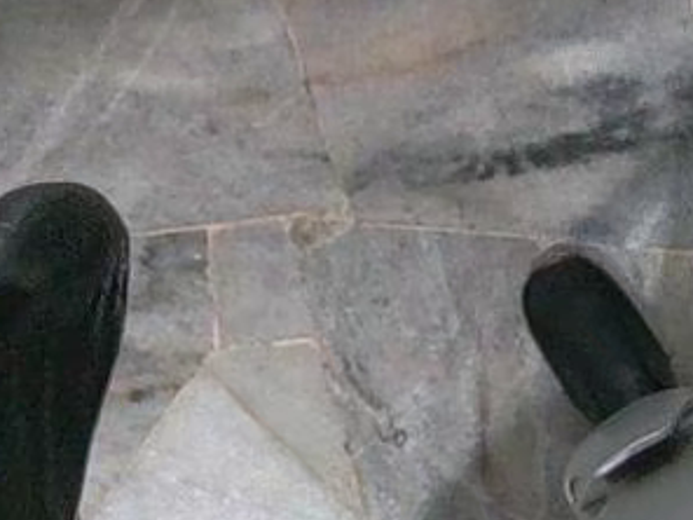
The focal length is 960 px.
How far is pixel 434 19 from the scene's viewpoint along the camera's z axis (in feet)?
2.17

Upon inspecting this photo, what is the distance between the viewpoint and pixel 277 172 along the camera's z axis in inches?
27.18

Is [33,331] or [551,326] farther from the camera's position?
[551,326]

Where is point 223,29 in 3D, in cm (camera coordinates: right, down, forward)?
(-9.1, -17.1, 69.2)

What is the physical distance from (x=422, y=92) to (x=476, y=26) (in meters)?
0.06

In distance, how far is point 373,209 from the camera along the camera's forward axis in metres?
0.68

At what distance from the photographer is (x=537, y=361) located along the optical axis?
665 mm

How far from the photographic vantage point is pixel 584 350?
0.62 meters

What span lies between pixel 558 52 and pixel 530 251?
14.1cm

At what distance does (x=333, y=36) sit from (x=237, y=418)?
11.36 inches

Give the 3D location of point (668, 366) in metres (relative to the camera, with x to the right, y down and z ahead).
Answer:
(0.214, 0.071, 0.631)

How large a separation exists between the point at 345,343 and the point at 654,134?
0.861 feet

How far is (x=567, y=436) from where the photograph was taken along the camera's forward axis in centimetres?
66.5

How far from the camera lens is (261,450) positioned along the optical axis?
2.323 ft

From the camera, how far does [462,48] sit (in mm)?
659

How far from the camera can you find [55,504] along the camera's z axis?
0.274 feet

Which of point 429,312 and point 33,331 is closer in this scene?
point 33,331

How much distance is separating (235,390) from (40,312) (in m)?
0.64

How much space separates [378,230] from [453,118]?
96 mm

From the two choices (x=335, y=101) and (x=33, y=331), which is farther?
(x=335, y=101)

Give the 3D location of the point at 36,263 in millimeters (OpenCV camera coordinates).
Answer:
(-26, 0, 80)
